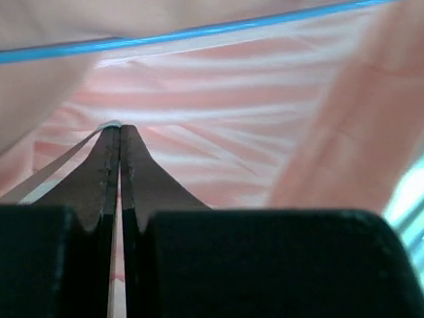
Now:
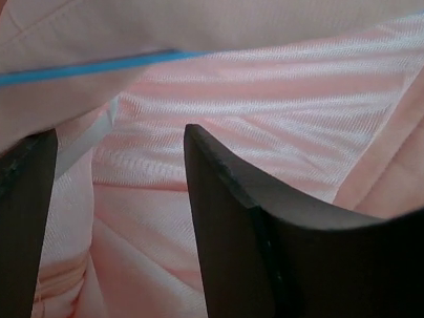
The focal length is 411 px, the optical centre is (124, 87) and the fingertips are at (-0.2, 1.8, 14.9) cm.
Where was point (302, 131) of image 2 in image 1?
[237, 138]
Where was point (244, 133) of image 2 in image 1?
[185, 141]
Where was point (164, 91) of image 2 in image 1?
[109, 100]
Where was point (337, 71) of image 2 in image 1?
[264, 82]
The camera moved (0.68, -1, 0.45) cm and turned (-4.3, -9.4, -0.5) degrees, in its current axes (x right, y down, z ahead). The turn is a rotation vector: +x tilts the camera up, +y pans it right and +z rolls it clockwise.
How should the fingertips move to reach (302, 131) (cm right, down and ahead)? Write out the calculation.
Match in image 1: (237, 138)
Lens distortion: small
Corrected for the turn = (237, 138) rotated by (4.3, 9.4, 0.5) degrees = (312, 110)
Parallax in y = 110 - 131 = -21 px
Pixels from centre = 110 - 87 = 23 px
Depth = (focal length × move down - pixels from centre × move ahead) / parallax = (411 × (-1) - 23 × 0.45) / (-21) = (-411 - 10.35) / (-21) = -421.35 / (-21) = 20.1 cm
Right of the camera = (x - centre x) × depth / focal length = (302 - 124) × 20.1 / 411 = 8.7 cm
Down from the camera = (y - centre y) × depth / focal length = (131 - 87) × 20.1 / 411 = 2.2 cm
Offset = (right, down, depth) - fingertips = (8.7, 2.2, 20.1) - (-0.2, 1.8, 14.9) = (8.9, 0.4, 5.2) cm
Between the fingers? no
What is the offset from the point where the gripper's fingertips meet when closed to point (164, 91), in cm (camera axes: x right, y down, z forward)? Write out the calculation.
Match in image 1: (109, 100)
Lens distortion: small
Corrected for the turn = (109, 100) rotated by (4.3, 9.4, 0.5) degrees = (177, 69)
Parallax in y = 69 - 91 = -22 px
Pixels from centre = 69 - 87 = -18 px
Depth = (focal length × move down - pixels from centre × move ahead) / parallax = (411 × (-1) - (-18) × 0.45) / (-22) = (-411 - (-8.1)) / (-22) = -402.9 / (-22) = 18.3 cm
Right of the camera = (x - centre x) × depth / focal length = (164 - 124) × 18.3 / 411 = 1.8 cm
Down from the camera = (y - centre y) × depth / focal length = (91 - 87) × 18.3 / 411 = 0.2 cm
Offset = (right, down, depth) - fingertips = (1.8, 0.2, 18.3) - (-0.2, 1.8, 14.9) = (2.0, -1.6, 3.4) cm
Between the fingers? no
